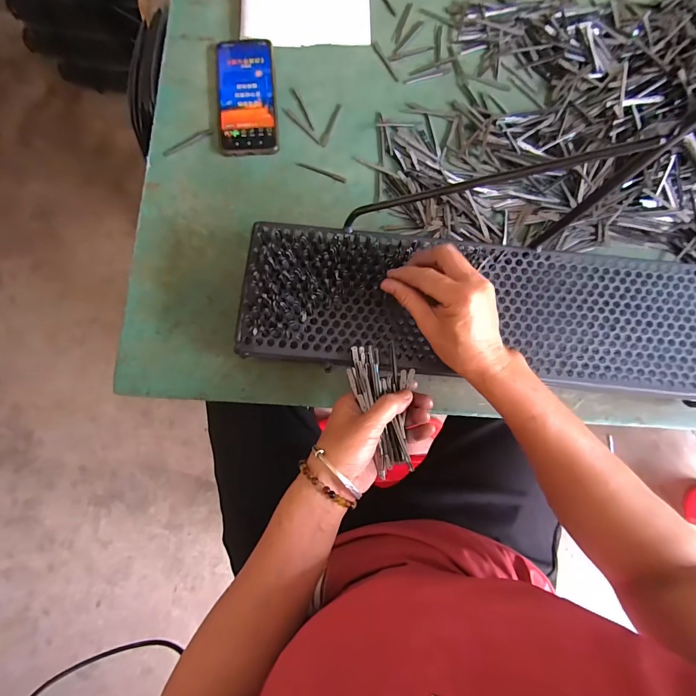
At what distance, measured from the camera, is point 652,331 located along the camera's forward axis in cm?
37.9

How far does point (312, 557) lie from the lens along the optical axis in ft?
0.966

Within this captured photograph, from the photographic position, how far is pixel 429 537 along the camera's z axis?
1.215 ft

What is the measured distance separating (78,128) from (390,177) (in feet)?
3.880

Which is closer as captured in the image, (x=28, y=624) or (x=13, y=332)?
(x=28, y=624)

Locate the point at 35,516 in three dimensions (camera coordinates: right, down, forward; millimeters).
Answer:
(-899, 486, 1031)

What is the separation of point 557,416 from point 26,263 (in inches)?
54.38

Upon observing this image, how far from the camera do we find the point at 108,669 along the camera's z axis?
0.995 meters

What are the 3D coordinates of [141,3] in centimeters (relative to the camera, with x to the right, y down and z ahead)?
(-35.3, -58.8, 61.2)

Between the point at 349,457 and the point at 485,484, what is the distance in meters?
0.261

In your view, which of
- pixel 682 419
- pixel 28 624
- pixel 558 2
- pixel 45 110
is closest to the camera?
pixel 682 419

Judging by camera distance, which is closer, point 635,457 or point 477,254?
point 477,254

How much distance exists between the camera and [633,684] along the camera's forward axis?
0.187 metres

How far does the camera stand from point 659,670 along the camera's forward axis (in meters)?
0.193

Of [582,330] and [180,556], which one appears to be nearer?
[582,330]

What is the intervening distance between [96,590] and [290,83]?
1.266m

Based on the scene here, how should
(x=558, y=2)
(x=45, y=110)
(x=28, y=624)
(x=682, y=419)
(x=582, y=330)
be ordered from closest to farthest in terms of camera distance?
(x=582, y=330) < (x=682, y=419) < (x=558, y=2) < (x=28, y=624) < (x=45, y=110)

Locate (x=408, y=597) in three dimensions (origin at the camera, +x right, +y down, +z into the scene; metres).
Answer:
(0.044, 0.181, 0.259)

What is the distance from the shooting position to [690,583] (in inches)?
9.92

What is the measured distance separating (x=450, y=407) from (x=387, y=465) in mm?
135

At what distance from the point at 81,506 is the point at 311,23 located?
1.223m

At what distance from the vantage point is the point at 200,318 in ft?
1.412

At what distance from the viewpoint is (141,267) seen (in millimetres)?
433
